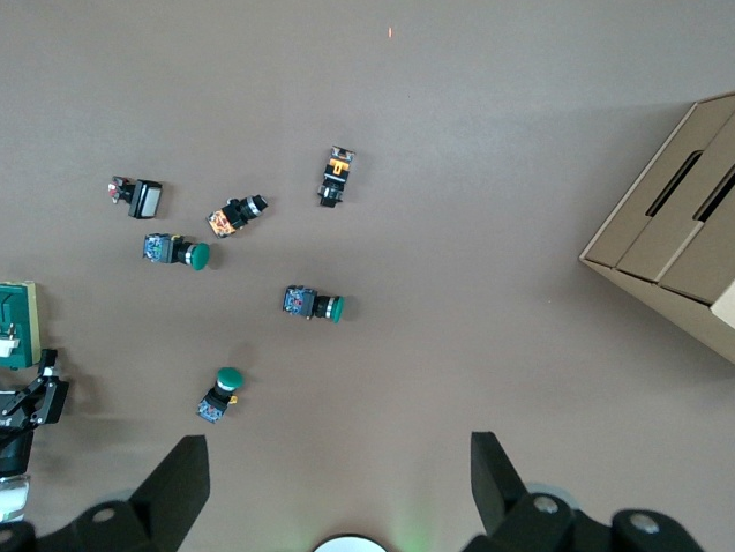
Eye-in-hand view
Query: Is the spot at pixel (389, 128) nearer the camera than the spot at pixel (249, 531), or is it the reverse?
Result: The spot at pixel (389, 128) is closest.
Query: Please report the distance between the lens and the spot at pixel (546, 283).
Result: Estimated at 61.6 cm.
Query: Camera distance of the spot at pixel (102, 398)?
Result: Depth: 67.4 cm.
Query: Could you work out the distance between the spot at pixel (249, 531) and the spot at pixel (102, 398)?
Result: Just about 31.3 cm.
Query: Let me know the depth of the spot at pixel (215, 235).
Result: 61.6 cm from the camera.
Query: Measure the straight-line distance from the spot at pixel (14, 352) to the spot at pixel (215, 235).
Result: 33.2 cm or so.
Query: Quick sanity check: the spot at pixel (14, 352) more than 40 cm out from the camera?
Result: Yep.
